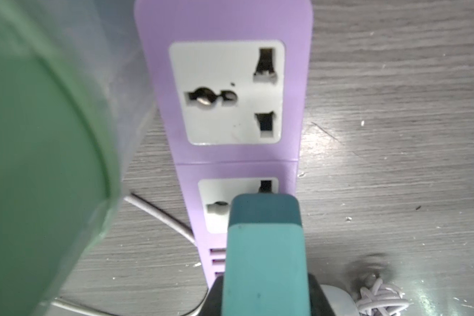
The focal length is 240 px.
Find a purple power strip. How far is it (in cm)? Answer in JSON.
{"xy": [196, 7], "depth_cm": 6.2}
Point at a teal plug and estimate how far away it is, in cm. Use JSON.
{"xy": [265, 301], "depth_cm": 6.8}
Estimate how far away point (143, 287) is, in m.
0.20
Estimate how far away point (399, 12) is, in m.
0.09
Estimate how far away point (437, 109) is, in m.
0.11
